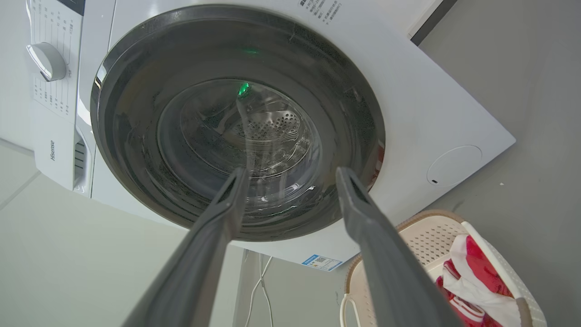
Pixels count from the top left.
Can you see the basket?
yes
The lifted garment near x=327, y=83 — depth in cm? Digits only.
no lifted garment visible
